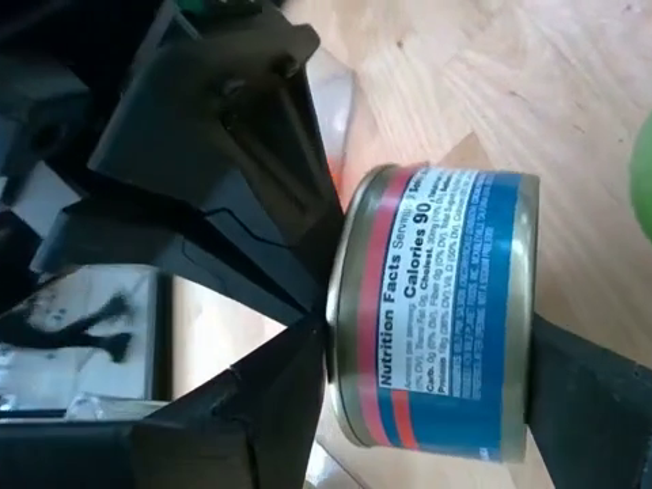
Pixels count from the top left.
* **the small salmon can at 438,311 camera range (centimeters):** 9.0
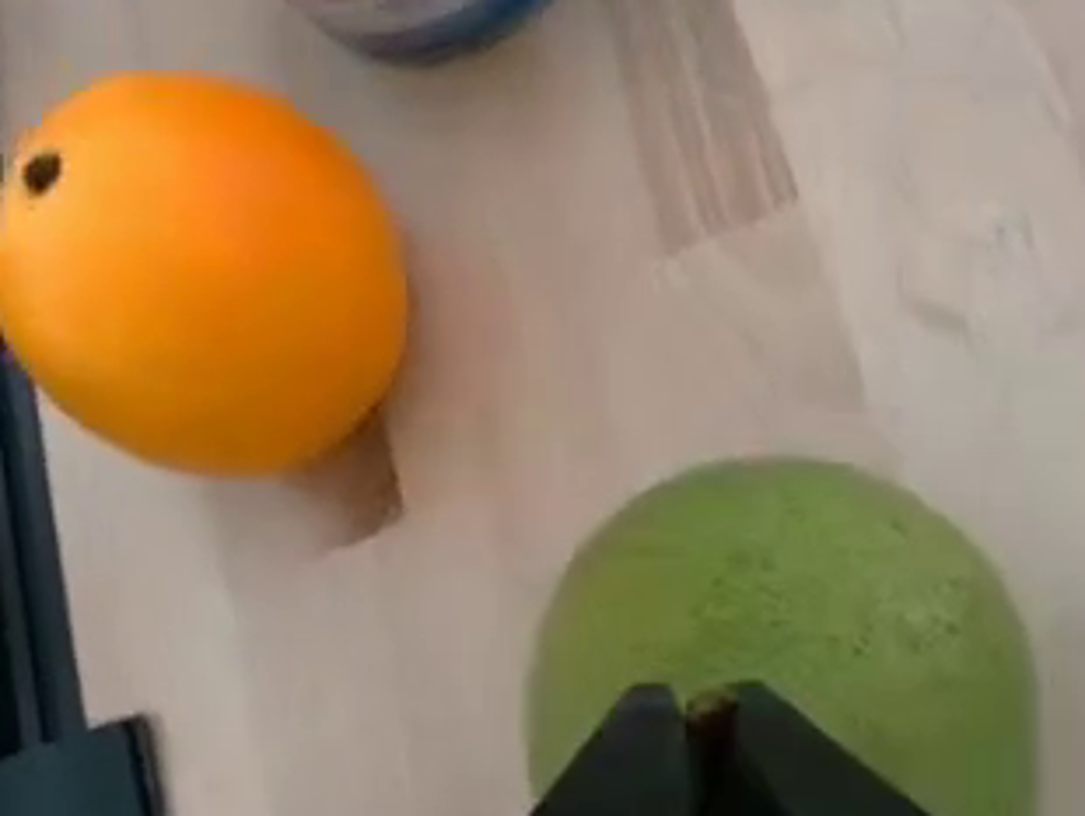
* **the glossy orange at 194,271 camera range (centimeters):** 18.4
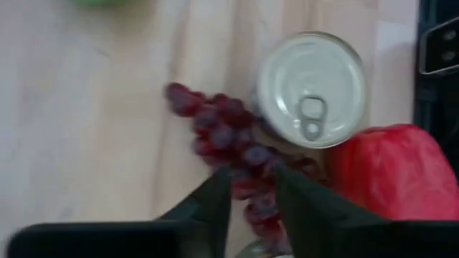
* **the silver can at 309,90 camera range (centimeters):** 17.2
